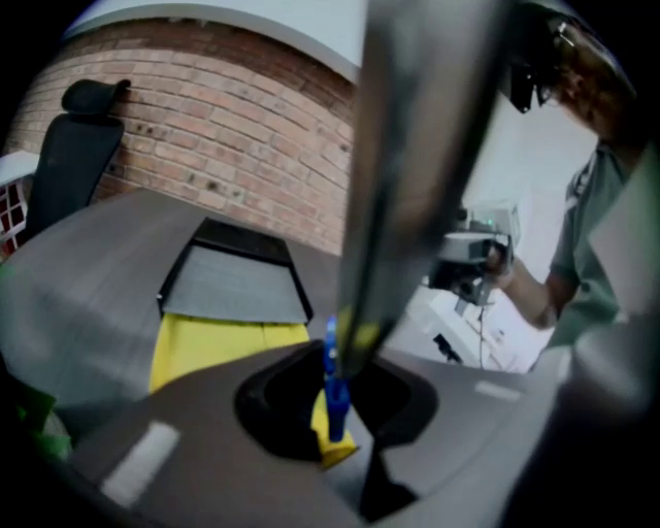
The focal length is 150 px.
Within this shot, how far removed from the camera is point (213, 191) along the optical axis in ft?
1.47

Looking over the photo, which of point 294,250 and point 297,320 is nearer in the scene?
point 297,320

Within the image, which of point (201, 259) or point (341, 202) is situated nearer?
point (201, 259)

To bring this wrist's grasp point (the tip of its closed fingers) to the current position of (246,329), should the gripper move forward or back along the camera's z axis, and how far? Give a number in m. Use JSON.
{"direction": "forward", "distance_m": 0.100}

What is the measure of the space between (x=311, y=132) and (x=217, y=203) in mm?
428

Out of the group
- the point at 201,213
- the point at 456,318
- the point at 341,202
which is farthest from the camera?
the point at 456,318

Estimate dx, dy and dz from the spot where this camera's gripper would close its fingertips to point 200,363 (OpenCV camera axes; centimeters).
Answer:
(-16.2, 6.3, 2.2)

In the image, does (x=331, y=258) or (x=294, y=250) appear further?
(x=331, y=258)

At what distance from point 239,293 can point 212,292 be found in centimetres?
3.6

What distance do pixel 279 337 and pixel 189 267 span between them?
0.17 m

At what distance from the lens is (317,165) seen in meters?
0.53

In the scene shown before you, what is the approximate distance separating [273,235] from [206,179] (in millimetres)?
324

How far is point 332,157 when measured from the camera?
0.53m

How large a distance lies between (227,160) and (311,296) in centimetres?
53.2

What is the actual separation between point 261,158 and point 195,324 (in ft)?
1.76

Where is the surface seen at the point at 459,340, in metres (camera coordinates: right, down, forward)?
(0.759, 0.456, 0.715)

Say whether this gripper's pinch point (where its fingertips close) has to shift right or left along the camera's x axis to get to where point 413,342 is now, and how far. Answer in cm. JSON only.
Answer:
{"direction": "right", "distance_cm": 25.6}

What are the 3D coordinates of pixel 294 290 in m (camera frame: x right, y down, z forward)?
(-0.066, 0.046, 0.270)

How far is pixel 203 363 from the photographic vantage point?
134 millimetres

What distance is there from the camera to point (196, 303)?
14.5cm

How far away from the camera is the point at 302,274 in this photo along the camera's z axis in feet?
1.47

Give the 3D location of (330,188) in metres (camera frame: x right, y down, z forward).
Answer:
(-0.004, -0.308, 0.591)

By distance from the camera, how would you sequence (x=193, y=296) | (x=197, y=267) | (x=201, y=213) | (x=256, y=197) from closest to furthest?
(x=193, y=296) → (x=197, y=267) → (x=201, y=213) → (x=256, y=197)

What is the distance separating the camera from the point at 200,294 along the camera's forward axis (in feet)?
0.52

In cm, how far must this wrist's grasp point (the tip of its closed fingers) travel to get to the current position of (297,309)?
13.9

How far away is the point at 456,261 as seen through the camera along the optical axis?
0.14m

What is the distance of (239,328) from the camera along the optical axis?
0.20m
